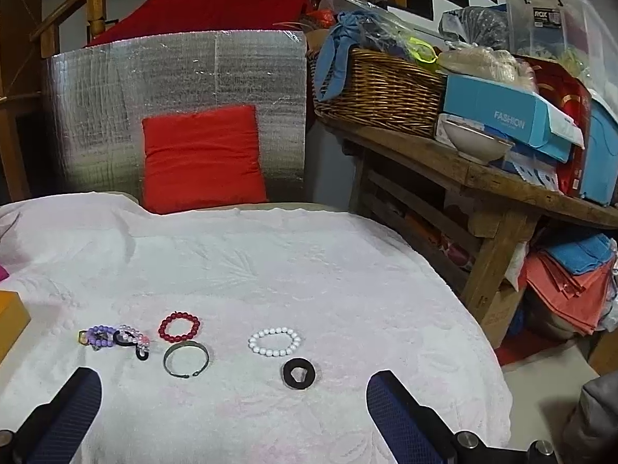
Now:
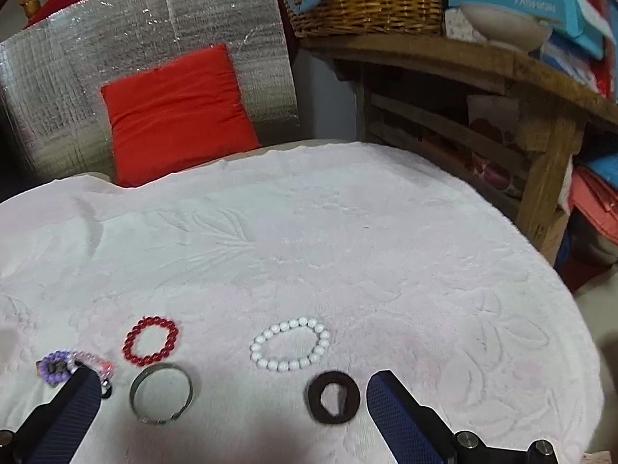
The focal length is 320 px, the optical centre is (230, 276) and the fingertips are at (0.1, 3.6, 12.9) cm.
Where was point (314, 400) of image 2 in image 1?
[286, 373]
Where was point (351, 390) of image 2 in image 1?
[310, 371]
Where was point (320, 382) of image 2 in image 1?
[291, 364]
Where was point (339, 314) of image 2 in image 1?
[309, 329]
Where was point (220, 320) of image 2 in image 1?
[231, 321]
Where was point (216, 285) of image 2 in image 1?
[230, 299]
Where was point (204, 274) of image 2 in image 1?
[221, 291]
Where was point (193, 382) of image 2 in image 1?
[209, 355]
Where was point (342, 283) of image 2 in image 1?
[315, 311]
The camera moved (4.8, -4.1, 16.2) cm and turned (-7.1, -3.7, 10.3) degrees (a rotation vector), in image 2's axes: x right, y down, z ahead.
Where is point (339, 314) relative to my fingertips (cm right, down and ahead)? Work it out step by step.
In image 1: (309, 329)
Lens distortion: small
Without the rotation = (309, 329) rotated by (7.1, 3.7, -10.3) degrees = (335, 273)
Parallax in y = 273 - 314 = -41 px
Pixels from centre = 273 - 276 = -3 px
Depth = (focal length × move down - pixels from centre × move ahead) / parallax = (320 × (-4.1) - (-3) × 16.2) / (-41) = (-1312 - (-48.6)) / (-41) = -1263.4 / (-41) = 30.8 cm
Right of the camera ≈ 10.9 cm
Down from the camera ≈ 3.9 cm
Offset = (right, down, depth) - fingertips = (10.9, 3.9, 30.8) - (0.1, 3.6, 12.9) = (10.8, 0.3, 17.9) cm
Between the fingers? no
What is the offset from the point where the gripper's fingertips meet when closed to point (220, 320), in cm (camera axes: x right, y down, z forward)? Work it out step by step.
In image 1: (231, 321)
Lens distortion: small
Without the rotation = (231, 321) rotated by (7.1, 3.7, -10.3) degrees = (256, 279)
Parallax in y = 279 - 320 = -41 px
Pixels from centre = 279 - 276 = 3 px
Depth = (focal length × move down - pixels from centre × move ahead) / parallax = (320 × (-4.1) - 3 × 16.2) / (-41) = (-1312 - 48.6) / (-41) = -1360.6 / (-41) = 33.2 cm
Right of the camera = (x - centre x) × depth / focal length = (220 - 230) × 33.2 / 320 = -1.0 cm
Down from the camera = (y - centre y) × depth / focal length = (320 - 276) × 33.2 / 320 = 4.6 cm
Offset = (right, down, depth) - fingertips = (-1.0, 4.6, 33.2) - (0.1, 3.6, 12.9) = (-1.1, 1.0, 20.3) cm
Between the fingers? no
